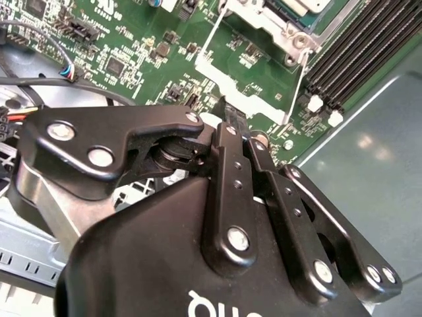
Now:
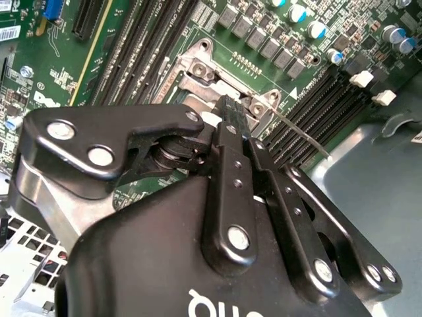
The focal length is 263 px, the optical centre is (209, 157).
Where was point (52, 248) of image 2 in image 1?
hidden
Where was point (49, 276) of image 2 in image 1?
hidden
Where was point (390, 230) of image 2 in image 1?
out of view
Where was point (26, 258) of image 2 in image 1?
hidden
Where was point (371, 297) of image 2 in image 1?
on the gripper
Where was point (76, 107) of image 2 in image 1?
on the gripper
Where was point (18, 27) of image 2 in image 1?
out of view
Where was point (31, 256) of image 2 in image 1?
hidden
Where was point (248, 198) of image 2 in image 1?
on the gripper
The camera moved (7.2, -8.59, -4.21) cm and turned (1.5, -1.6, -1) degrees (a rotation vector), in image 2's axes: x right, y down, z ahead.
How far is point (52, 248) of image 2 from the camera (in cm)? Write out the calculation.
Same point in image 1: hidden, so can't triangulate
Depth ~ 27.4 cm
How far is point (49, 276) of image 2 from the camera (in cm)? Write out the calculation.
Same point in image 1: hidden, so can't triangulate
Depth ~ 25.5 cm
